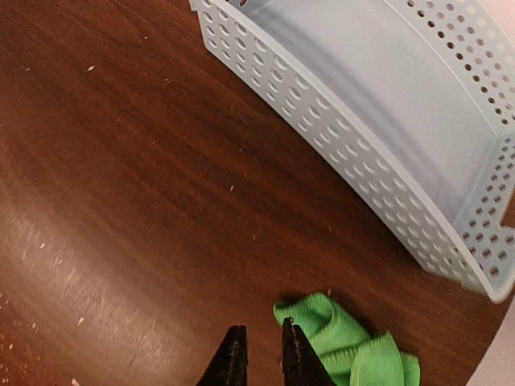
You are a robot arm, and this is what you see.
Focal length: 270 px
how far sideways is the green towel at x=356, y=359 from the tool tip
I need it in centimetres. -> 6.3 cm right, roughly.
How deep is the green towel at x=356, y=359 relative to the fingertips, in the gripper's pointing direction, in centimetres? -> 3.3 cm forward.
